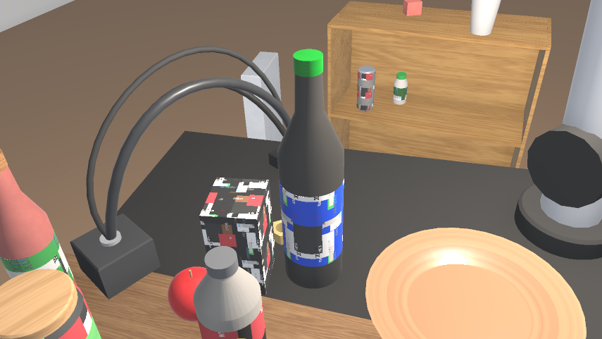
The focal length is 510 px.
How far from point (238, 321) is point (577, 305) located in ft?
1.29

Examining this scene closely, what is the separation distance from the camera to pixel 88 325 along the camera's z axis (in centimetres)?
50.1

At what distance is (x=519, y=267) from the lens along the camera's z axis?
2.131 ft

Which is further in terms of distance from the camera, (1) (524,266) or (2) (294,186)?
(1) (524,266)

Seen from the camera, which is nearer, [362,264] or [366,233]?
[362,264]

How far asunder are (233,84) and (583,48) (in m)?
0.42

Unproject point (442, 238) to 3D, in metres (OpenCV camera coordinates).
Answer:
(0.192, 0.094, 0.691)

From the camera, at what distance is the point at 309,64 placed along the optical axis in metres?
0.50

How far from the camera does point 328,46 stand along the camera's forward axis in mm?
1464

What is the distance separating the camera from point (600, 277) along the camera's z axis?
65.1 cm

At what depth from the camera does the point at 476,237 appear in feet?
2.26

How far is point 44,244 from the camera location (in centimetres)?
55.6

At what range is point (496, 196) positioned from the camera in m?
0.79

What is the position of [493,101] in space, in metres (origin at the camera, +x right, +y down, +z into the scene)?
(0.604, -0.212, 1.594)

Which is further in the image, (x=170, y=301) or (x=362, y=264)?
(x=362, y=264)

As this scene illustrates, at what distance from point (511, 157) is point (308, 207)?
4.274 ft

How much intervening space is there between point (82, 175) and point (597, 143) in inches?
88.29
